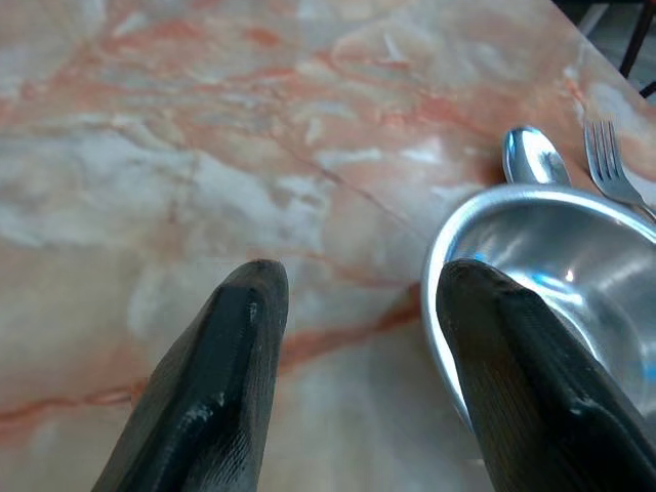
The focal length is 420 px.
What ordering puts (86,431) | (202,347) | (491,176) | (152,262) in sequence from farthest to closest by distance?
1. (491,176)
2. (152,262)
3. (86,431)
4. (202,347)

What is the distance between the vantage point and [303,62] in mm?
274

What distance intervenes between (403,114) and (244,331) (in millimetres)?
220

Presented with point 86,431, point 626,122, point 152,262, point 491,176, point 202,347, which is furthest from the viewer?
point 626,122

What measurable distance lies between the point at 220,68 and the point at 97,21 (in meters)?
0.096

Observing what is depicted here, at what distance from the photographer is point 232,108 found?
0.787 ft

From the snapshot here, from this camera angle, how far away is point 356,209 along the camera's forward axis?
208 millimetres

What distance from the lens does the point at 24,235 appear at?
17.9 centimetres

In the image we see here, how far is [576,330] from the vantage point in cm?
17.9

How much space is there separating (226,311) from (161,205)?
144mm

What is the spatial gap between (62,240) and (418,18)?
0.973 feet

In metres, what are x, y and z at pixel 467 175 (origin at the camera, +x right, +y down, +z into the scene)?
(0.076, -0.039, 0.232)

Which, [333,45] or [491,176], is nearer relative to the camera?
[491,176]

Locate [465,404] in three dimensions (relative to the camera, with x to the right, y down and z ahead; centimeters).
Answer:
(2.9, 3.4, 8.8)

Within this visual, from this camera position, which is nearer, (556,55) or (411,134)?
(411,134)

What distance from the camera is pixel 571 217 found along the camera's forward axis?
16.5cm

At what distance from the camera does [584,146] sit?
0.261m

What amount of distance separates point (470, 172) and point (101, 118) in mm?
207

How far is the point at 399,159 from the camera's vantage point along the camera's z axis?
233 millimetres

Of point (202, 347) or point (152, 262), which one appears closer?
point (202, 347)

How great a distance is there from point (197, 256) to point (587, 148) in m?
0.243

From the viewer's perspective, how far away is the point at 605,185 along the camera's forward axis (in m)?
0.242

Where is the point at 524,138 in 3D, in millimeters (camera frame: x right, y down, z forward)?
(107, -59, 228)
